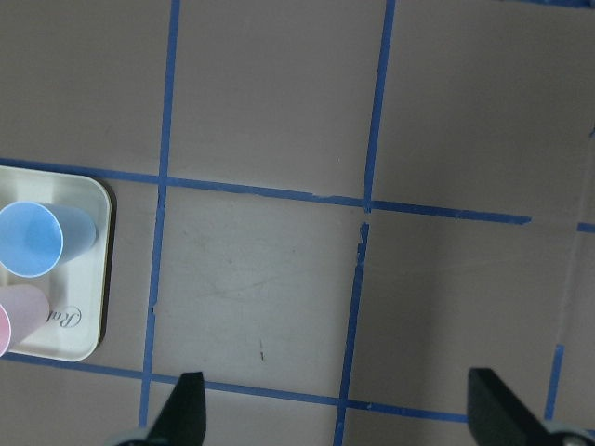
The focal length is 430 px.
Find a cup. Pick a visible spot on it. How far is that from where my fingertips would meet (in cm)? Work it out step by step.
Where the fingertips would meet: pixel (333, 379), depth: about 16.0 cm
Cup: pixel (44, 236), depth: about 49.9 cm
Forward = object depth - fingertip depth = 49.9 - 16.0 = 33.9 cm
Right of the fingertips: about -30.9 cm
Down from the fingertips: about -4.4 cm
Distance = sqrt(forward^2 + right^2 + down^2) = sqrt(33.9^2 + (-30.9)^2 + (-4.4)^2) = 46.1 cm
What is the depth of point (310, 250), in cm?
50.5
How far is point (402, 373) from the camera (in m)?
0.513
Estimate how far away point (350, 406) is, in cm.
52.0
